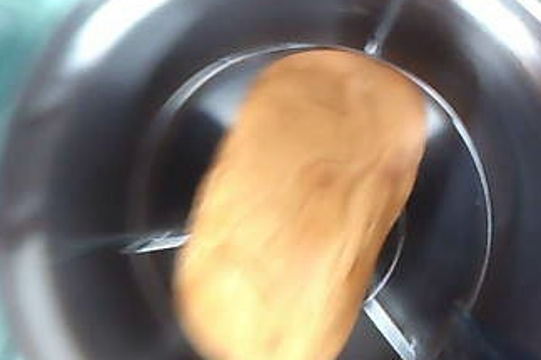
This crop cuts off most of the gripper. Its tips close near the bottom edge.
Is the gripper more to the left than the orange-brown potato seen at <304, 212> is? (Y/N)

Y

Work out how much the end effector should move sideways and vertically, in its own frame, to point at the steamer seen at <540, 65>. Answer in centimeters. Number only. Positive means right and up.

[+6.7, +3.4]

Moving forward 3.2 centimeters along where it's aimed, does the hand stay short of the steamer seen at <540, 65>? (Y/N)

Y

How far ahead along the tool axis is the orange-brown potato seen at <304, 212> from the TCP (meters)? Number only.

0.070

